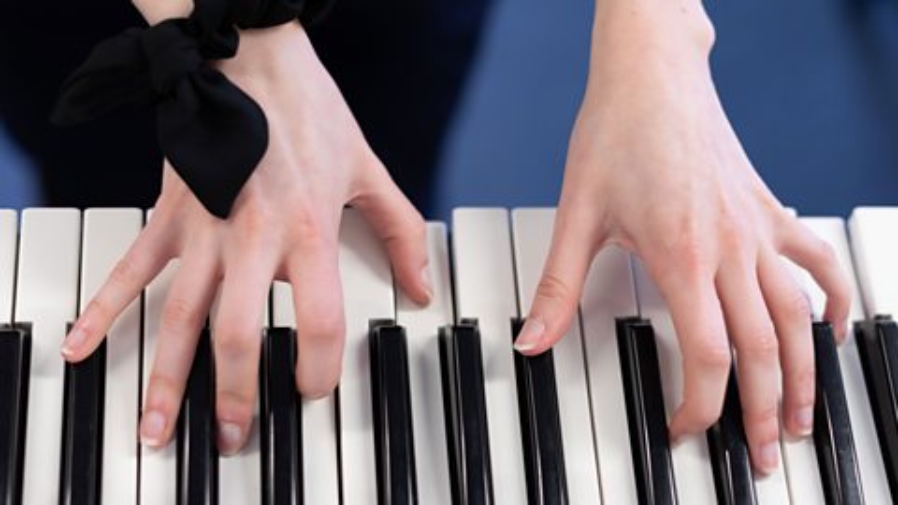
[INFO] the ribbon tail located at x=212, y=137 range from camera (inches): 24.3
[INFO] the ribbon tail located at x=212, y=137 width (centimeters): 3.6
